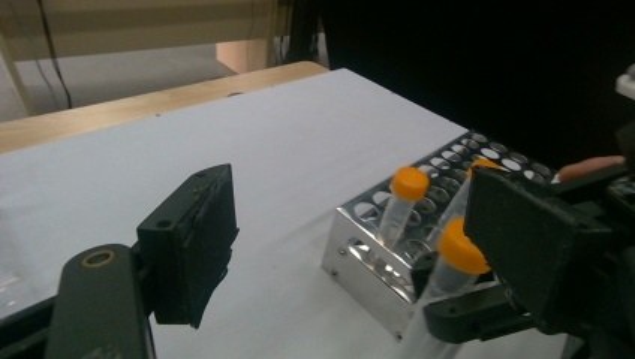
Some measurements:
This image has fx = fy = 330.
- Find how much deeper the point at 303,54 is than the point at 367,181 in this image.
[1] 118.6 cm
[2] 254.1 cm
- 1
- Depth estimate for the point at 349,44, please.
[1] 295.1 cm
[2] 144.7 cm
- 2
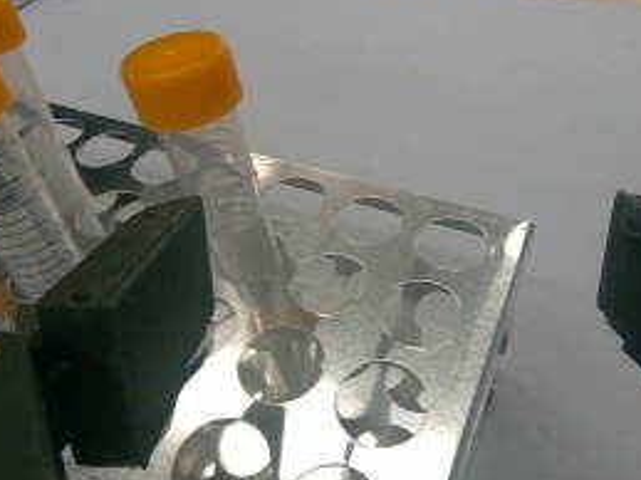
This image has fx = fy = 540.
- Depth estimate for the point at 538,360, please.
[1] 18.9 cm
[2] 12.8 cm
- 1
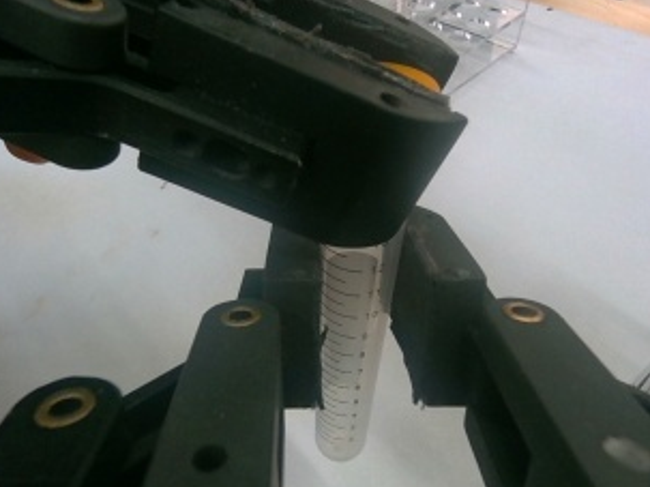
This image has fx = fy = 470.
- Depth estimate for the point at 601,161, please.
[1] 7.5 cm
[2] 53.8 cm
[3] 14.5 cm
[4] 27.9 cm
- 4
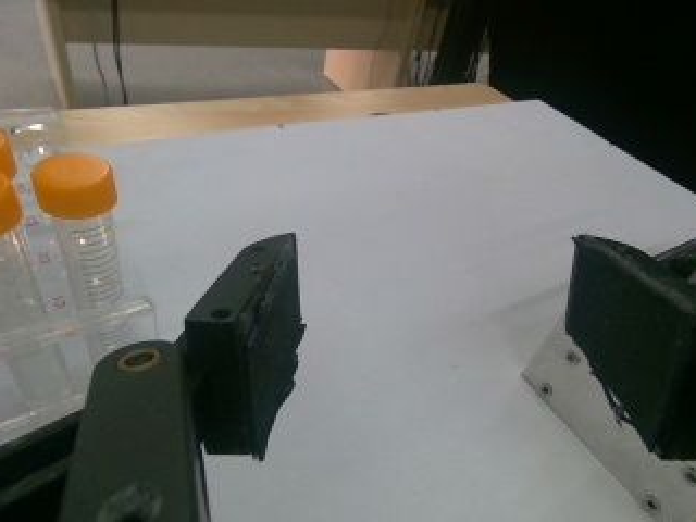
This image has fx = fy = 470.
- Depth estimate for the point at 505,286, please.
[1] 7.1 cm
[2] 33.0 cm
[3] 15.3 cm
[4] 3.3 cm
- 2
